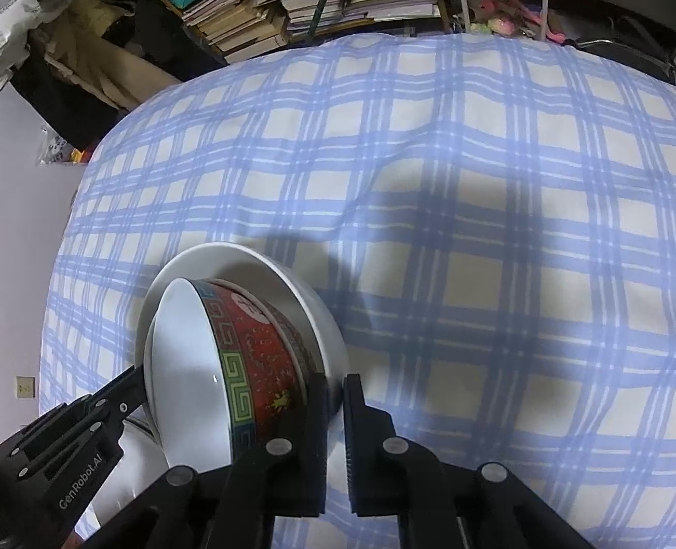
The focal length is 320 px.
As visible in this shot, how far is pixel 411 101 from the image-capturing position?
19.0 cm

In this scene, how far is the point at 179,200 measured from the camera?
0.25m

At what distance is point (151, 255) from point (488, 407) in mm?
272

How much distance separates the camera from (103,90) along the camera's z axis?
684 mm

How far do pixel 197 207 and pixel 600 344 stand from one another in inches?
11.05

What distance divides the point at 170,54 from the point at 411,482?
1.16 metres

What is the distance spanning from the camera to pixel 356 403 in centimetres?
9.8

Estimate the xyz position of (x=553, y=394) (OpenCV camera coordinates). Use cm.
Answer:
(10.7, 5.6, 12.3)

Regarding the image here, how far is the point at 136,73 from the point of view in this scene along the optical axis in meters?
0.71

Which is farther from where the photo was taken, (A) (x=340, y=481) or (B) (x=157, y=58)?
(B) (x=157, y=58)

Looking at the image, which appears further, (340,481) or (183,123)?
(183,123)

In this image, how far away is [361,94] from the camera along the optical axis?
0.21 m

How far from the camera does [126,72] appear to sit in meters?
0.69

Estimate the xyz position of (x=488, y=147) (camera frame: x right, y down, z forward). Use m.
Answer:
(0.089, -0.077, 0.166)

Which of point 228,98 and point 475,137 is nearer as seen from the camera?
point 475,137

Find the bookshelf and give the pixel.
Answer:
(279, 4)

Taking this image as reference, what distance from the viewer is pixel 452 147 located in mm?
171

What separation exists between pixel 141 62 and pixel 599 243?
1.11 m
